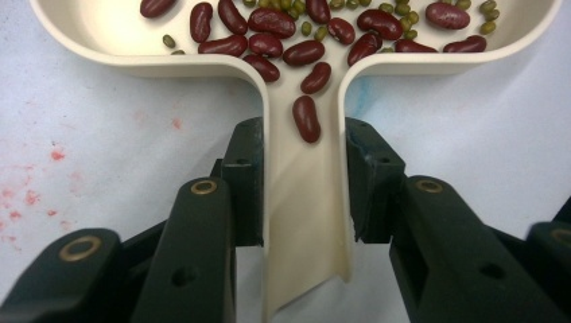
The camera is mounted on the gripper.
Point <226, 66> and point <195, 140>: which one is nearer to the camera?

Point <226, 66> is the nearer one.

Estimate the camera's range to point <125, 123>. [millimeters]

Point <125, 123> sits about 109 mm away.

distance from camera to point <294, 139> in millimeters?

It's 98 mm away.

